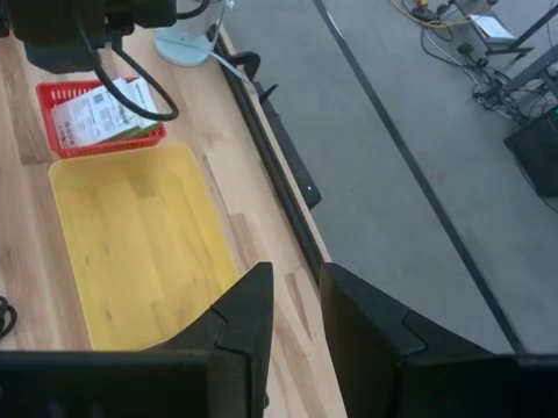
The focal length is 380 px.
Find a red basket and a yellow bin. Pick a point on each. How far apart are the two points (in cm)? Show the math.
Red basket: pixel (55, 92), depth ≈ 52.8 cm
Yellow bin: pixel (150, 256), depth ≈ 52.4 cm
Gap in the image plane ≈ 26.8 cm
Depth gap = 52.8 − 52.4 = 0.4 cm
Distance = √(gap in the image plane² + depth gap²) = √(26.8² + 0.4²) = 26.8 cm
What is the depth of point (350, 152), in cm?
197.1
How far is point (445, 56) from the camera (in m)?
2.690
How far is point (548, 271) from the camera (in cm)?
210.0
